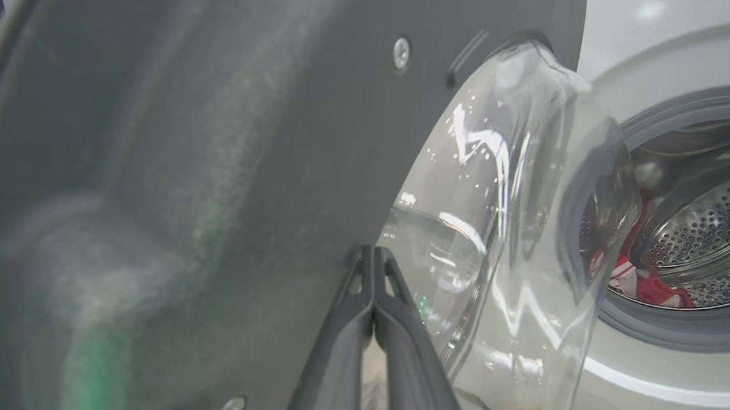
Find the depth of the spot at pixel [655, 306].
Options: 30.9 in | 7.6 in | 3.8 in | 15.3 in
15.3 in
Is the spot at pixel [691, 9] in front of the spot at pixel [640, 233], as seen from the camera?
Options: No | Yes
Yes
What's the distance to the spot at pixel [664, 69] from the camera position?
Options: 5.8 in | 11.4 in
11.4 in
